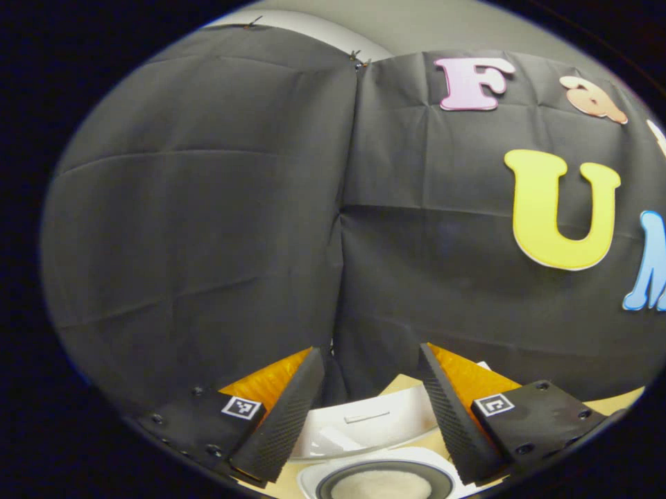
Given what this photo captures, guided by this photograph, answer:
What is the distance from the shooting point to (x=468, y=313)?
50.4 cm

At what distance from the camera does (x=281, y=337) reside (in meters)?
0.63

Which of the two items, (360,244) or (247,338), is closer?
(247,338)

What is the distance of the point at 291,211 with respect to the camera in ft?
2.00

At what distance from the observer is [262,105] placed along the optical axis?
0.48m

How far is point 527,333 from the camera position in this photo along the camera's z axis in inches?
15.06

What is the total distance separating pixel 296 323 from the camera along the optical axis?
66.1 centimetres

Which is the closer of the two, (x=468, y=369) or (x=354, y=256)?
(x=468, y=369)

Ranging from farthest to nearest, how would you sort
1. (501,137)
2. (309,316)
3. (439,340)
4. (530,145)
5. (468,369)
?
1. (309,316)
2. (439,340)
3. (501,137)
4. (530,145)
5. (468,369)

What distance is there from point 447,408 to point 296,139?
0.70 meters

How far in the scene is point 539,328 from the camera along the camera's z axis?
0.36 meters

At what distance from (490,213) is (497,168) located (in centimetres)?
14.5

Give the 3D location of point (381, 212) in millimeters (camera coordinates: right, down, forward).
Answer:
(146, -129, 651)

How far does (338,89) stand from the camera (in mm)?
609

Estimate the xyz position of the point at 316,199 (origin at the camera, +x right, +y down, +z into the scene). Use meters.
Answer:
(-0.052, -0.171, 0.651)

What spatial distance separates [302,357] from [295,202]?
1.780 ft

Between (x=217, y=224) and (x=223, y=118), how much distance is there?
12.62 inches

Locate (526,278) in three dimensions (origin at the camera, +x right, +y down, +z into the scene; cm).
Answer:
(48.2, 8.4, 39.3)

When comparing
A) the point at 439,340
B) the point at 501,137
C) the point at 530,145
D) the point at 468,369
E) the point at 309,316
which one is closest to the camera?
the point at 468,369

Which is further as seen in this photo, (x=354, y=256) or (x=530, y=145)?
(x=354, y=256)

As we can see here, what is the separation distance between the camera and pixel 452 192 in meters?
0.51

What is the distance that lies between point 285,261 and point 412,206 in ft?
1.32

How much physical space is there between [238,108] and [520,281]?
0.91 m
